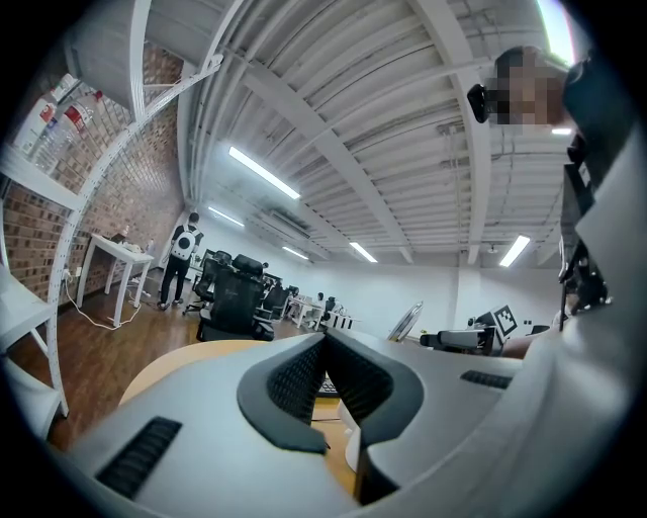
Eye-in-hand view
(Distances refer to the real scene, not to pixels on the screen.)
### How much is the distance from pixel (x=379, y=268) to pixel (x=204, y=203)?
Approx. 5.55 m

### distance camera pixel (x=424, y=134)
Approx. 1.24 m

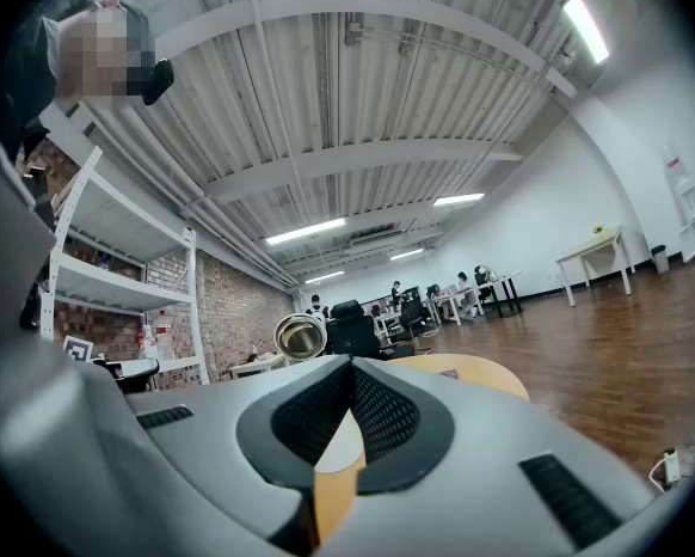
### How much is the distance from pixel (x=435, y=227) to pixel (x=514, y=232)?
Approx. 2.09 m

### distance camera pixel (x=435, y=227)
Approx. 4.56 m

